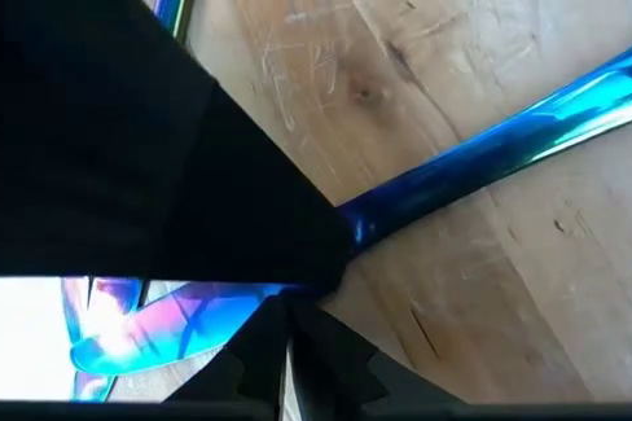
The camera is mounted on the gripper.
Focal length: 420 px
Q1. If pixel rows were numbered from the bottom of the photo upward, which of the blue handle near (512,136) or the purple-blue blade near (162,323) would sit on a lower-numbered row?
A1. the purple-blue blade

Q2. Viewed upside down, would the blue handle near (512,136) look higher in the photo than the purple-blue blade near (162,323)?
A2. no

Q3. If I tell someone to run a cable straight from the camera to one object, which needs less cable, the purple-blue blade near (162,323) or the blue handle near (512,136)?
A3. the blue handle

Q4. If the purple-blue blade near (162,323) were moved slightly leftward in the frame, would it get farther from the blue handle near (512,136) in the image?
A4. yes

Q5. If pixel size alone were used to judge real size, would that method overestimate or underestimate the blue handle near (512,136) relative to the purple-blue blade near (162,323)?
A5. overestimate

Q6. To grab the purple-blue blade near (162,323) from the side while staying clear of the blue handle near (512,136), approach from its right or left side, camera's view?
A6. left

